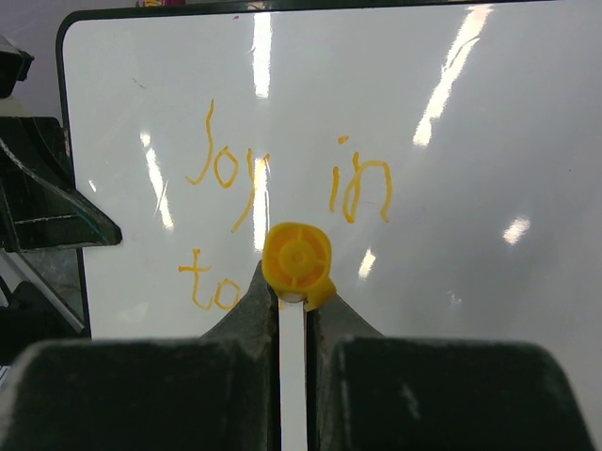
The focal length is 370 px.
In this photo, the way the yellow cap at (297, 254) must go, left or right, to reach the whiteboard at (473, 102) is right.
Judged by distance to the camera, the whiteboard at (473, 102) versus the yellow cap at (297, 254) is farther.
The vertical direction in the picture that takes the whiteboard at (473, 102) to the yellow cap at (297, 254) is down.
